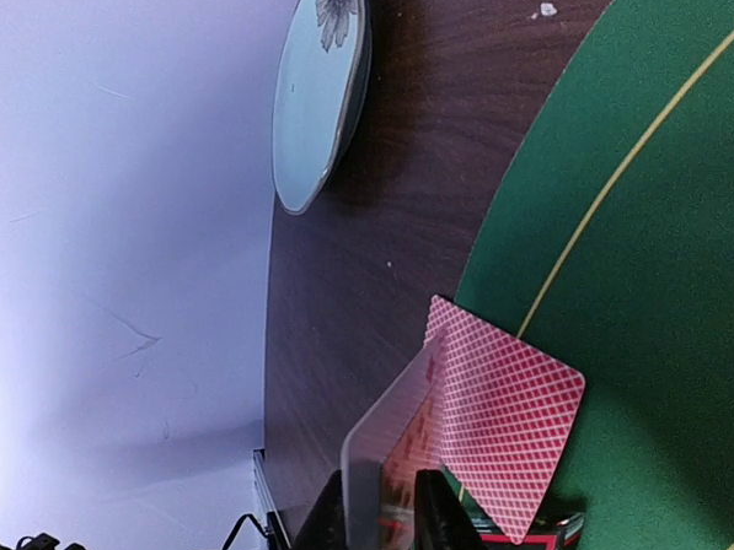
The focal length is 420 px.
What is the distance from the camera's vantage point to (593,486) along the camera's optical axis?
0.325ft

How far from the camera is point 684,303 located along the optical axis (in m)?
0.079

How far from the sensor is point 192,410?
1.792 ft

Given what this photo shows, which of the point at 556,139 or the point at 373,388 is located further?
the point at 373,388

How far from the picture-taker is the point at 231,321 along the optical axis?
1.717 feet

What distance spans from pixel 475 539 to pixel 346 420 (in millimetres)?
216

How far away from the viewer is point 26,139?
35.7 centimetres

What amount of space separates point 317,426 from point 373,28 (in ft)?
0.985

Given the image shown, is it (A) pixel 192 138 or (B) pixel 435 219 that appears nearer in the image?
(B) pixel 435 219

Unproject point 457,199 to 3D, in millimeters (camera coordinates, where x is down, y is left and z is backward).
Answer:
(-31, -37, -164)

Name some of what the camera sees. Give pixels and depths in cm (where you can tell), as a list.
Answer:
- pale blue plate [315, 92]: 31.0 cm
- single card [392, 448]

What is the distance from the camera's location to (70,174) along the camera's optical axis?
1.293 ft

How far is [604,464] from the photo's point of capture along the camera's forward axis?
97 mm

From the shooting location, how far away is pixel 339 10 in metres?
0.258

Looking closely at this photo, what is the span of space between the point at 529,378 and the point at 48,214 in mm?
522

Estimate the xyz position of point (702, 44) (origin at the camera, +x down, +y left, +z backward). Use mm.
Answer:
(-56, -81, -67)

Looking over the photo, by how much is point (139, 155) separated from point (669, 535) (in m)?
0.528

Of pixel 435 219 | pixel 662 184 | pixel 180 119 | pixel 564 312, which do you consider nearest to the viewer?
pixel 662 184
